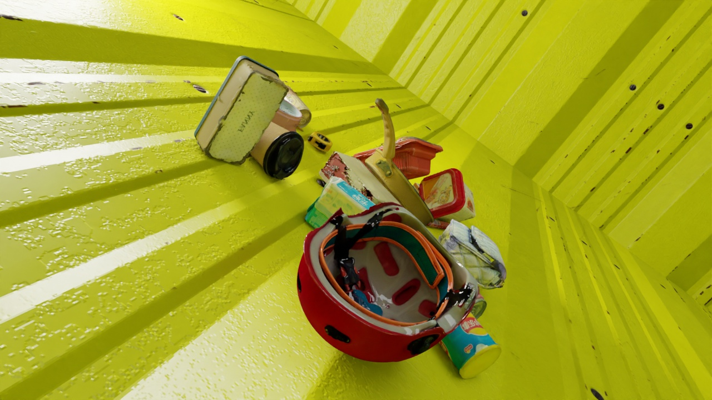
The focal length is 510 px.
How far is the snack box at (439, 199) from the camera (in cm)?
136.1
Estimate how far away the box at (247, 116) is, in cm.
84.8
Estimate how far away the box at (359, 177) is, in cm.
99.6
